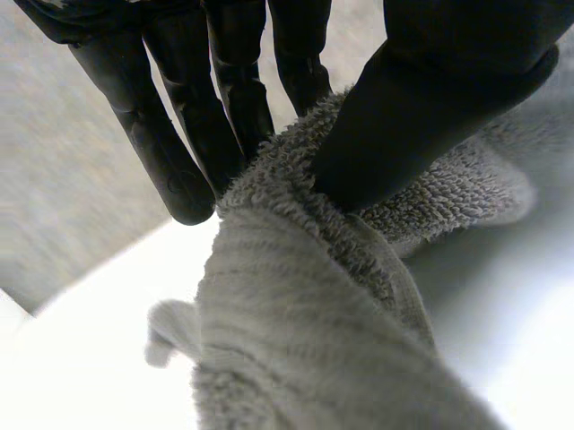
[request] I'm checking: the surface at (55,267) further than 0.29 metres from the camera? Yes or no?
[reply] Yes
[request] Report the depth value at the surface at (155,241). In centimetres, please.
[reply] Somewhere near 61.2 centimetres.
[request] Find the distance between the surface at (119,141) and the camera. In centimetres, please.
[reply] It's roughly 66.2 centimetres from the lens.
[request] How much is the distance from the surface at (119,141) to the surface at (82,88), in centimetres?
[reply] My estimate is 10.8 centimetres.
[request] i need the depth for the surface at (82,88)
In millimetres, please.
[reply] That's 619 millimetres.
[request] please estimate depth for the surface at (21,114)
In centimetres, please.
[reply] 59.6 centimetres or so.
